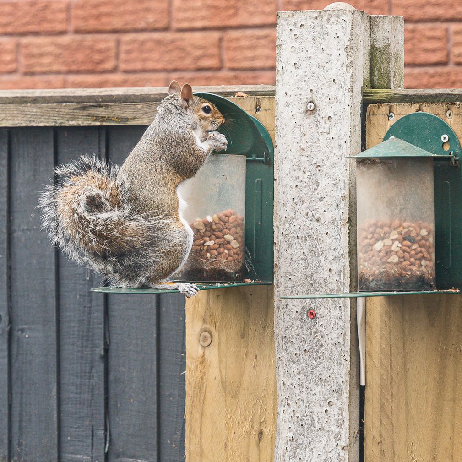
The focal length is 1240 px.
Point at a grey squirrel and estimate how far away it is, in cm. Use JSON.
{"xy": [136, 197], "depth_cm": 150.0}
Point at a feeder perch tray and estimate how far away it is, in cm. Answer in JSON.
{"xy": [175, 290], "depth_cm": 148.4}
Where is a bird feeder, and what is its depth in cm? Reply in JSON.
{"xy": [229, 208], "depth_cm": 156.3}
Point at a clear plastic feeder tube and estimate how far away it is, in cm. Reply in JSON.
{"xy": [395, 225], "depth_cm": 144.9}
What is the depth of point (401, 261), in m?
1.444
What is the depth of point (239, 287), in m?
1.564
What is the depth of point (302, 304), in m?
1.484
